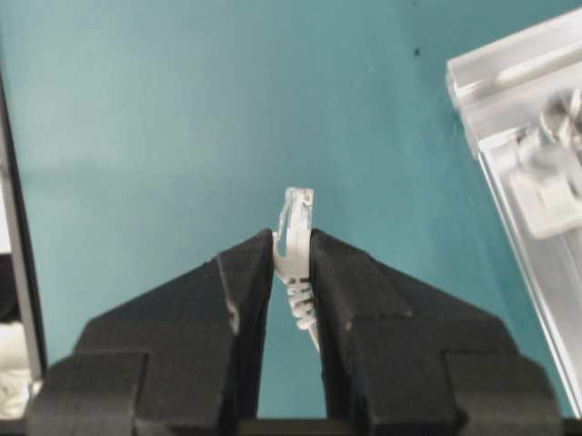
<question>Looking at this photo, what's the depth of the spot at pixel x=261, y=85? Round it. Spell it out.</question>
<answer>Nine inches</answer>
<question>I want to know how far the spot at pixel x=162, y=174 is from the camera. Round it. Spell it out.</question>
<answer>Ten inches</answer>
<question>Range to the spot at pixel x=524, y=163? Round it. Spell it out.</question>
<answer>Seven inches</answer>
<question>Compute the depth of the spot at pixel x=217, y=289 in camera coordinates. Round it. Spell it out.</question>
<answer>Four inches</answer>
<question>For this image, determine the depth of the spot at pixel x=322, y=125. Round it. Spell it out.</question>
<answer>Nine inches</answer>
<question>How far is the spot at pixel x=381, y=409 from me, looking through this camera? Round it. Spell it out.</question>
<answer>Three inches</answer>
<question>Give me the depth of the spot at pixel x=165, y=60. Round it. Spell it out.</question>
<answer>Ten inches</answer>
